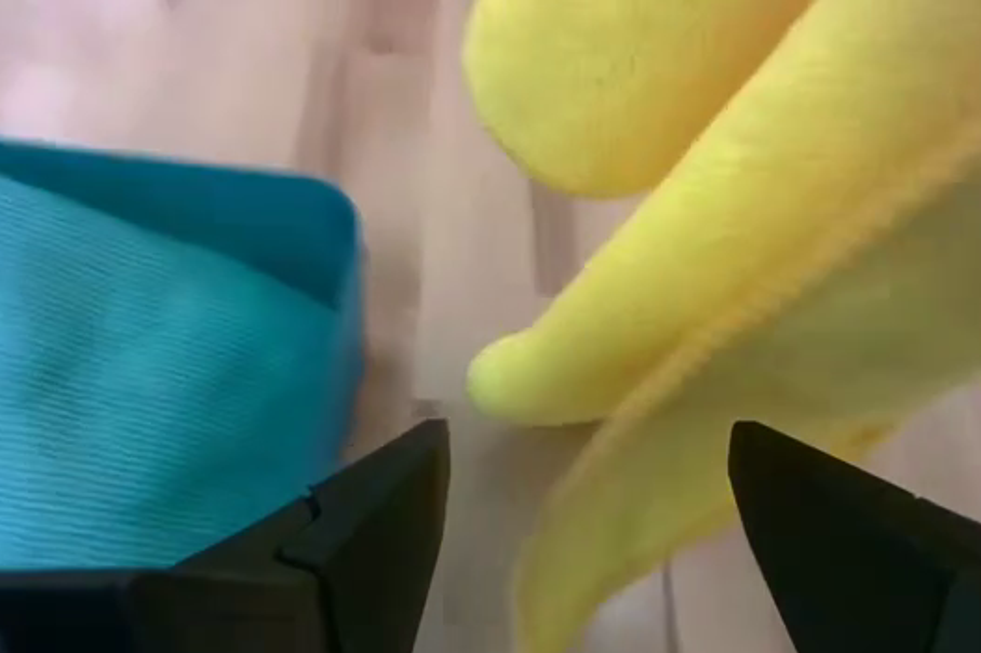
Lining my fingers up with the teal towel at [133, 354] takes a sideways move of 12 cm to the left.
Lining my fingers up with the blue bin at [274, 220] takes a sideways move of 9 cm to the left.
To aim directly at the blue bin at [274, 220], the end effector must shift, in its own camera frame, up.
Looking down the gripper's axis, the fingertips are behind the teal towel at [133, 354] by 5 cm.
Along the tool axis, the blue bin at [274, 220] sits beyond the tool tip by 8 cm.
